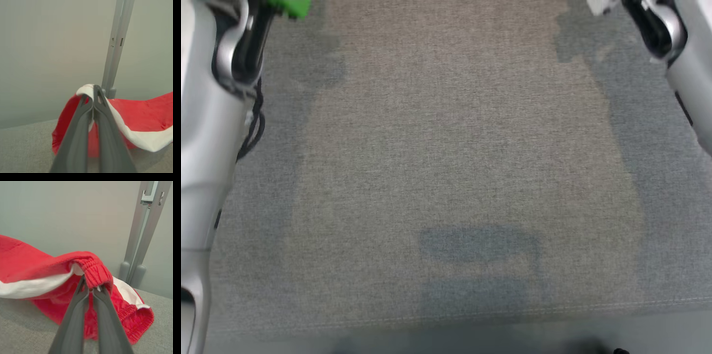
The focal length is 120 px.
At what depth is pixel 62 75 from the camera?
1.595 feet

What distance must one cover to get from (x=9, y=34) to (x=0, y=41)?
36 mm

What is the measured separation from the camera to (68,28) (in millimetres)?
398

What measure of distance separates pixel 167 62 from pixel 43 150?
69.8 centimetres

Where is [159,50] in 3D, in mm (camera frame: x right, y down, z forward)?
(355, -176, 561)

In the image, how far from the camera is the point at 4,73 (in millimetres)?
416

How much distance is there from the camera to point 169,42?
552mm

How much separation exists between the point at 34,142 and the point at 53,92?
29.3 cm

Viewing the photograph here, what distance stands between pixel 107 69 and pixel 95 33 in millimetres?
171

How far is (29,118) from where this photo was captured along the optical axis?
525 millimetres

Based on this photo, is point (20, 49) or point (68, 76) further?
point (68, 76)

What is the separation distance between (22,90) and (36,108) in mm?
111

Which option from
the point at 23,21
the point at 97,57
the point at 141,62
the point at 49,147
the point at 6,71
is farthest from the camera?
the point at 141,62

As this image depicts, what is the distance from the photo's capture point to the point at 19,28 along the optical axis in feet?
1.167

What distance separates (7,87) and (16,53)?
0.143 meters

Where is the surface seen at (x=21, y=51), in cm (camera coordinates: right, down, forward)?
(-22.1, -11.9, 39.4)

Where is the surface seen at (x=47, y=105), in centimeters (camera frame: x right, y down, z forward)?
(-18.2, 8.8, 54.6)

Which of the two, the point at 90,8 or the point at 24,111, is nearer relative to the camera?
the point at 90,8

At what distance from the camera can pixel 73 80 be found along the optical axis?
51.5 centimetres

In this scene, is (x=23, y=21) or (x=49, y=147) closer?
(x=49, y=147)

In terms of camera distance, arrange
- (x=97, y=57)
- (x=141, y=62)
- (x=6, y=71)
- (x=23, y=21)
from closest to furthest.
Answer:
(x=23, y=21), (x=6, y=71), (x=97, y=57), (x=141, y=62)

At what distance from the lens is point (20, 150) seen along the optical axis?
0.740ft

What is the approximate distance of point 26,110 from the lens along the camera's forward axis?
1.726ft
